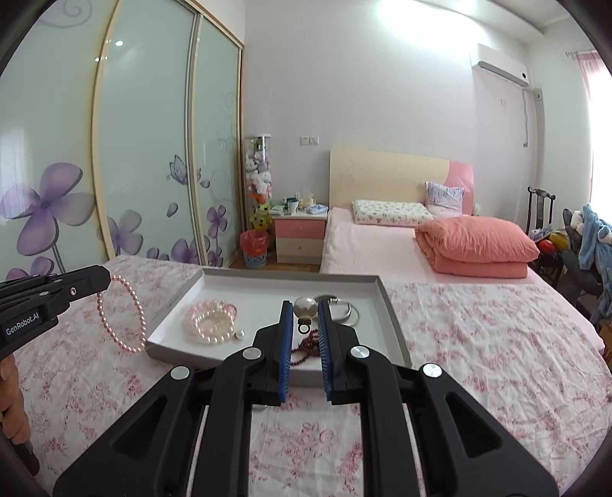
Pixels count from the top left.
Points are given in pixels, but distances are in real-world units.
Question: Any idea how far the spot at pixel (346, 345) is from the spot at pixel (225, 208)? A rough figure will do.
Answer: About 208 centimeters

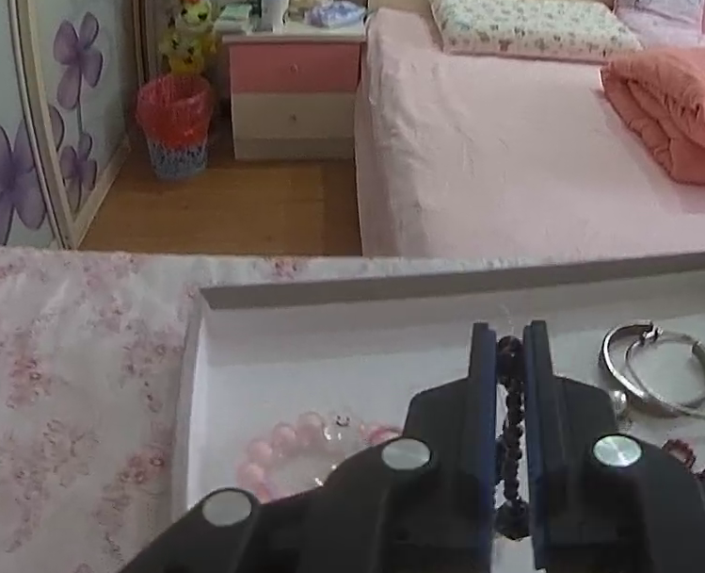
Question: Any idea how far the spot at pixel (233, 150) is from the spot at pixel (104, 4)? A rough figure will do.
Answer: About 70 centimeters

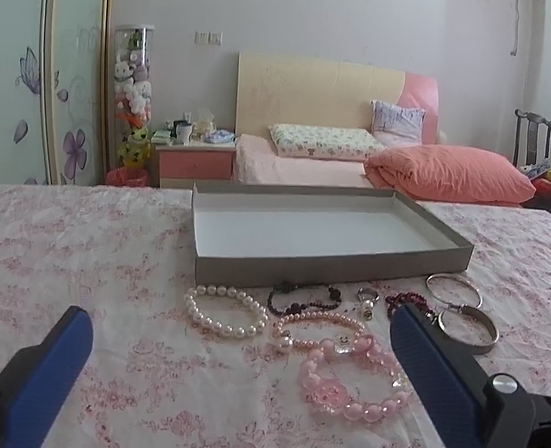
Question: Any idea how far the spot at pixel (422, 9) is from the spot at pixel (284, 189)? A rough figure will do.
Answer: About 251 centimeters

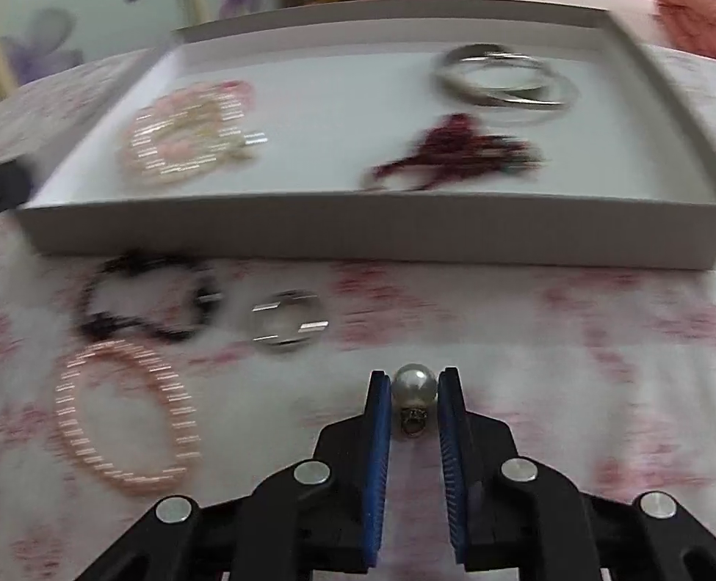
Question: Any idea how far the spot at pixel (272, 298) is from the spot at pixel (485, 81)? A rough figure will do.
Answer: About 17 centimeters

